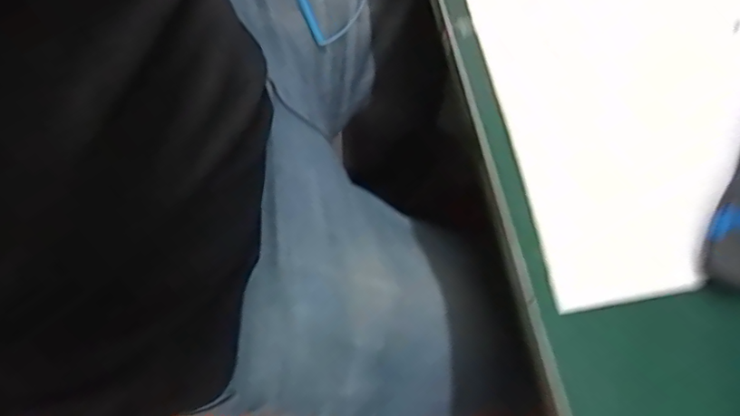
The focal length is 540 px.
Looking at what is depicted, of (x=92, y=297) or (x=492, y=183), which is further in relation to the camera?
(x=92, y=297)

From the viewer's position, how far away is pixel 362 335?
392mm

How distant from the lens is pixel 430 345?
407 mm

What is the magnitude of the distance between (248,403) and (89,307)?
5.51 inches

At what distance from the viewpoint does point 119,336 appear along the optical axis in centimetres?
37.6

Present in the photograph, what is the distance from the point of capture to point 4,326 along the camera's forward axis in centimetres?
34.4

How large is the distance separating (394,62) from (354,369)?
1.621ft

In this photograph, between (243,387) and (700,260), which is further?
(243,387)

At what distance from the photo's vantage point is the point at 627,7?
442 mm

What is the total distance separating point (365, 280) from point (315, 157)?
116 mm

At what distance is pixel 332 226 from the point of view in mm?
418

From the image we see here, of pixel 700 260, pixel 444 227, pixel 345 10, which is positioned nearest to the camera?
pixel 700 260

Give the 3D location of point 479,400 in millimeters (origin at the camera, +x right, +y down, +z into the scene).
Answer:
(139, 245, 691)

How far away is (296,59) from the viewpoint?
497mm

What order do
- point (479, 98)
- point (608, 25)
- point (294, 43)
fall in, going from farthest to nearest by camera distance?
point (294, 43), point (608, 25), point (479, 98)

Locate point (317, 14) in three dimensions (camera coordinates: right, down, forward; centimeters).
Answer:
(-5.2, -19.3, 53.3)

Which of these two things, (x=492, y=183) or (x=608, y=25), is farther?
(x=608, y=25)

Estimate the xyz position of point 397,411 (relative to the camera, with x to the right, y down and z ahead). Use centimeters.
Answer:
(2.2, 16.2, 42.9)

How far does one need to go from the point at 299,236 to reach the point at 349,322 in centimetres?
7.3

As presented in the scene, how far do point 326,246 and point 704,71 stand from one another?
0.293 meters

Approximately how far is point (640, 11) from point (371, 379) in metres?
0.363

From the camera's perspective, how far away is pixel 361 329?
392 millimetres

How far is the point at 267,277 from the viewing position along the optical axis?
1.286ft
